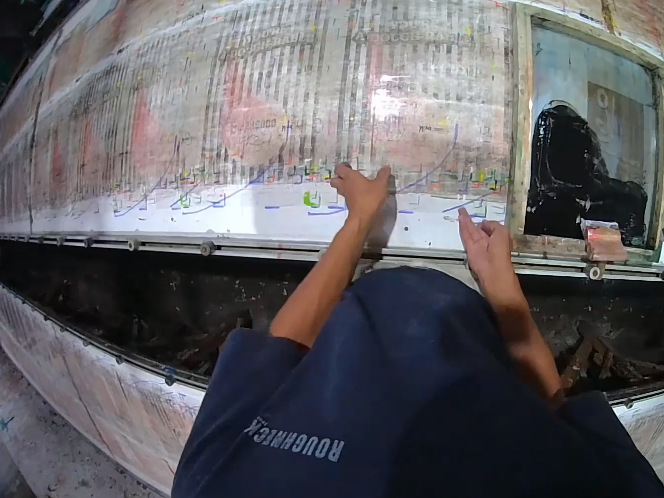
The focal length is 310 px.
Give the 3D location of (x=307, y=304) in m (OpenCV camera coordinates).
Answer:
(-0.035, 0.074, 0.409)

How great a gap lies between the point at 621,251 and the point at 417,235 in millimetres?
481

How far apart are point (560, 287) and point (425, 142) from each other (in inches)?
49.11

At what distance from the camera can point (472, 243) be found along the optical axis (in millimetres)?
516

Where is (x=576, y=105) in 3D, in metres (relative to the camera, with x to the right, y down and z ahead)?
(0.506, -0.329, 0.447)

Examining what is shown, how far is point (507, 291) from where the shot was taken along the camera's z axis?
0.398m

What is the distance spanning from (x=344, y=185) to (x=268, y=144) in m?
0.230

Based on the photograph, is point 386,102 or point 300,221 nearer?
point 386,102

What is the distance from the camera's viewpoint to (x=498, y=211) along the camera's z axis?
0.557 metres

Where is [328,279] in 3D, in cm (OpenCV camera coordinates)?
(-0.5, 4.2, 43.1)

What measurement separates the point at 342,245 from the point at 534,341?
12.56 inches

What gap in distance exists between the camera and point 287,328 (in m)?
0.391

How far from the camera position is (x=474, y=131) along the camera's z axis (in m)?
0.536

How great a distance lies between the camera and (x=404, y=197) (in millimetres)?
604

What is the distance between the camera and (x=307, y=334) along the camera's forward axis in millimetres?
392

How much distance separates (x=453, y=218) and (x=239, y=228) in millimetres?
477

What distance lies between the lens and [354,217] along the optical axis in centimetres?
47.5

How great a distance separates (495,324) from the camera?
381 mm

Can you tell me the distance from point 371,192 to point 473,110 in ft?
0.962
